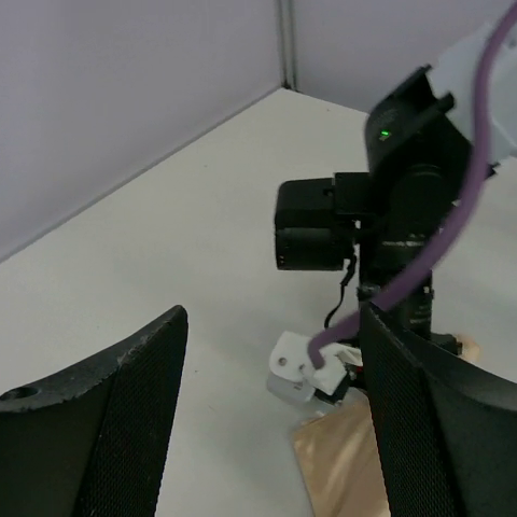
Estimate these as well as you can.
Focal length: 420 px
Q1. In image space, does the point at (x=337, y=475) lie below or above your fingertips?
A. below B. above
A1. A.

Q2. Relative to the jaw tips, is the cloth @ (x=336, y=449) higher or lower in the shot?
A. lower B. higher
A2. A.

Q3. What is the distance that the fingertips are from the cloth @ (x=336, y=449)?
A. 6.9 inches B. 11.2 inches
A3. B.

